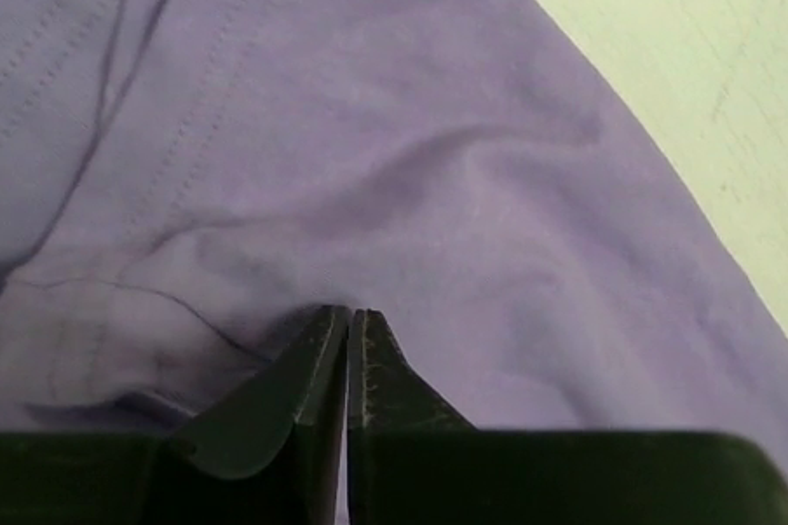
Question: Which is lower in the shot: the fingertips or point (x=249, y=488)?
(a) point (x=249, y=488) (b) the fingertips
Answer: a

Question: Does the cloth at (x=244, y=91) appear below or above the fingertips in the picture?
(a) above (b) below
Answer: a

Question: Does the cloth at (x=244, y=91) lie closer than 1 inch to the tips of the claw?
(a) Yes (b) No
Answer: b

